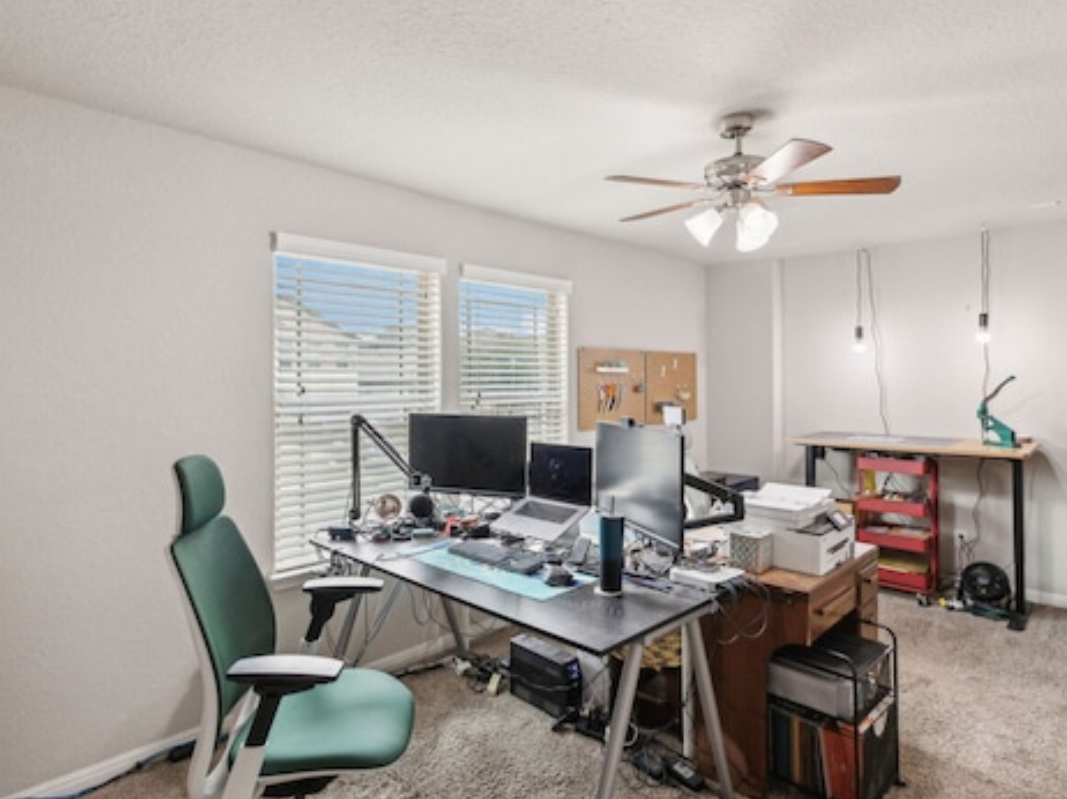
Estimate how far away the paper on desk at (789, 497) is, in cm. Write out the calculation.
Endpoints: (745, 493), (832, 502)
Actual span ≈ 33.0 cm
Span in pixels = sqrt((832 - 745)^2 + (502 - 493)^2) = 87 px
Focal length ≈ 630 px
Distance from the camera = focal length * actual span / span in pixels = 630 * 33.0 / 87 = 239.0 cm
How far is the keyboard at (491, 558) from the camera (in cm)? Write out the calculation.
Endpoints: (456, 542), (544, 566)
Actual span ≈ 36.1 cm
Span in pixels = sqrt((544 - 456)^2 + (566 - 542)^2) = 91 px
Distance from the camera = focal length * actual span / span in pixels = 630 * 36.1 / 91 = 249.9 cm
